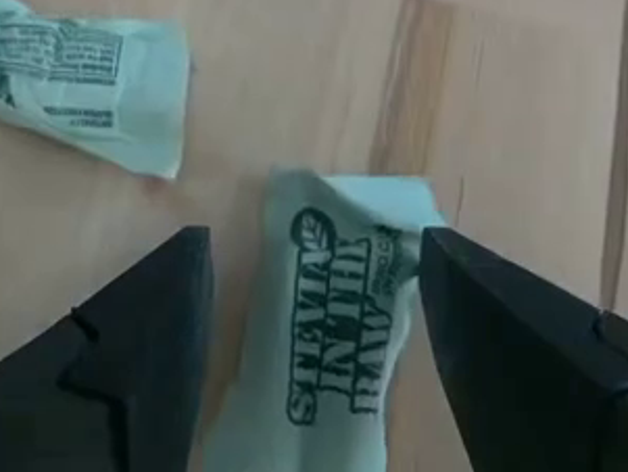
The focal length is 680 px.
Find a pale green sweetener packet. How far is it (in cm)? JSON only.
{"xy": [295, 445], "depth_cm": 10.0}
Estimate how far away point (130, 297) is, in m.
0.08
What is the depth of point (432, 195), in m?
0.12
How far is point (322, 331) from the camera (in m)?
0.10
